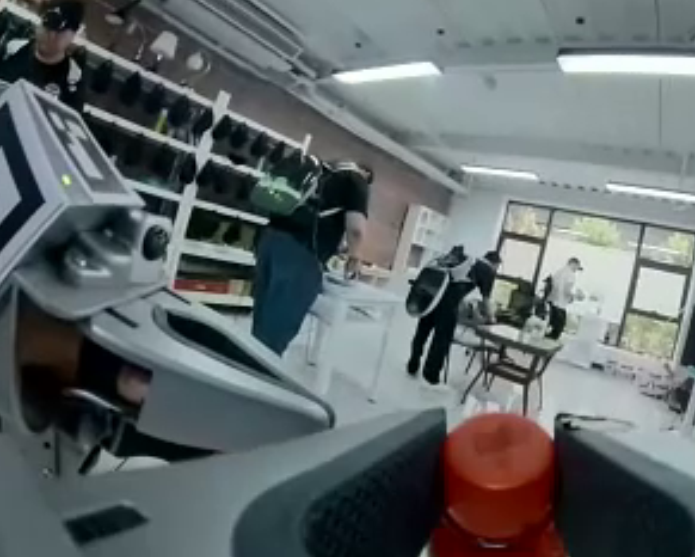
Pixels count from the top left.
Looking at the point at <536, 407> and the point at <431, 22>, the camera sits closer to the point at <431, 22>.
Depth-wise, of the point at <567, 405> and the point at <266, 156>, the nearer is the point at <567, 405>.
Depth-wise, the point at <512, 202> exceeds the point at <251, 22> by 1.7m.
The distance between the lens and the point at <650, 276> is 3.7m.
